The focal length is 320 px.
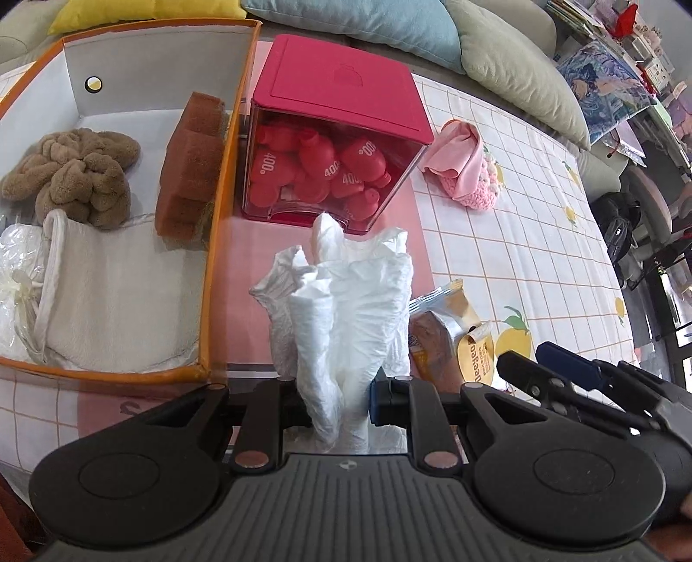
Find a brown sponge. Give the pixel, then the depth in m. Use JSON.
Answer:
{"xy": [193, 164], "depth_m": 0.173}

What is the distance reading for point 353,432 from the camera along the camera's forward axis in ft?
0.336

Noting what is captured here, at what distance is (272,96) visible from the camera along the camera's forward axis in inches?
6.40

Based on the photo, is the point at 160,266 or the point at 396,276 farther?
the point at 160,266

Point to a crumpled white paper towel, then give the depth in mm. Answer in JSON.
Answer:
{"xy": [346, 294], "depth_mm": 108}

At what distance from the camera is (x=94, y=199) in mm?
172

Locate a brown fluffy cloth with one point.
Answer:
(78,173)

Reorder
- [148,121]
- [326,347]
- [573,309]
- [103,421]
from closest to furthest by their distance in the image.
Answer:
[326,347] < [103,421] < [148,121] < [573,309]

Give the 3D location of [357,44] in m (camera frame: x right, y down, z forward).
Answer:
(0.019, -0.483, 0.501)

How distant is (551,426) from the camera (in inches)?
2.49

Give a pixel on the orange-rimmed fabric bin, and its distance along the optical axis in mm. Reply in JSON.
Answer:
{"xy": [216, 242], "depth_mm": 125}

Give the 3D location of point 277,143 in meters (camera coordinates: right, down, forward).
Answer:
(-0.047, -0.097, 0.196)

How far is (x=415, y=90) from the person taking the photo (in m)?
0.217

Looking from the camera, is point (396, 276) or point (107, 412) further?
point (107, 412)

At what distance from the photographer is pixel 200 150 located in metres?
0.176

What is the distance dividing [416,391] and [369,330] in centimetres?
2.6

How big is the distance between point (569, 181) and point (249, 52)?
25.18 inches

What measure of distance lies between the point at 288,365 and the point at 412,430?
53mm

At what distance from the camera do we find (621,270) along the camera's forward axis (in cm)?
120.2

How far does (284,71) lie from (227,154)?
89 mm

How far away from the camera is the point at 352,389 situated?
10.3cm
